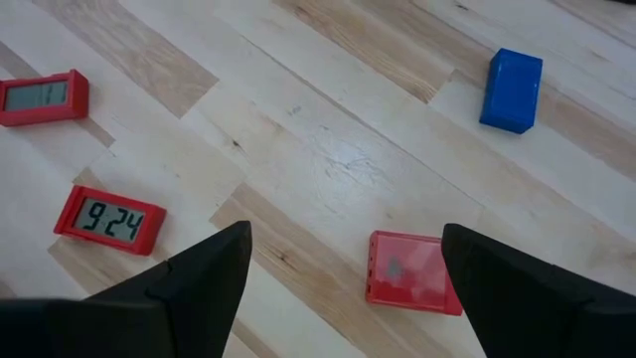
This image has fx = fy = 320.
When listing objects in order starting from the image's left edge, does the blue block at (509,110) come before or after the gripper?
After
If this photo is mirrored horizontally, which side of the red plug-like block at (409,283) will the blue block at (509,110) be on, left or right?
Left
